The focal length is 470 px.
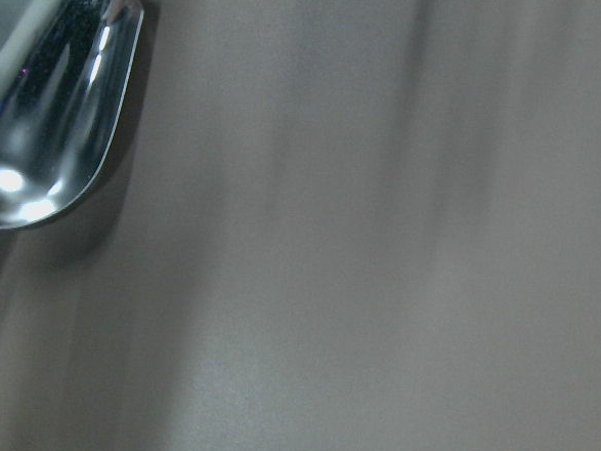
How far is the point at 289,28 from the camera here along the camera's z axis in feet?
0.887

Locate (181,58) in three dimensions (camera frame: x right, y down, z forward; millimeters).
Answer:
(-67, -94, 268)

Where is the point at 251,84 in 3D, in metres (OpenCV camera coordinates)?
(-0.028, -0.081, 0.271)

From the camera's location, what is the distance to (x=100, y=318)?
273 millimetres

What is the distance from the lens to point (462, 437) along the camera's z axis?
0.287 metres

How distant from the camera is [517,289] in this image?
11.20 inches

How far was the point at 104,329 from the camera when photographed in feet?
0.898

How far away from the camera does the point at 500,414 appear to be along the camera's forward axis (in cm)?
28.8

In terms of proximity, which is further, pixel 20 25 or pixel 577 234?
pixel 577 234

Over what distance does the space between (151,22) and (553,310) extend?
0.291 metres

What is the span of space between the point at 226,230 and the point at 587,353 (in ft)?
0.762

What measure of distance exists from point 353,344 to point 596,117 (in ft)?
0.654

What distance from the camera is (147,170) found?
10.66 inches

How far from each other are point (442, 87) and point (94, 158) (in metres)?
0.198

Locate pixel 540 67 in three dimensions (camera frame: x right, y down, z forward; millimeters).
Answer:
(142, -94, 278)

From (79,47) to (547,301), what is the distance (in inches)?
11.86

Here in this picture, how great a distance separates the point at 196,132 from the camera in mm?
271

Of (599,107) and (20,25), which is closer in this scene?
(20,25)

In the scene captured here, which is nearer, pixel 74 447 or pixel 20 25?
pixel 20 25

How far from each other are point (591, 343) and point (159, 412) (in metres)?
0.264

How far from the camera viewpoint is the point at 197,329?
276 mm
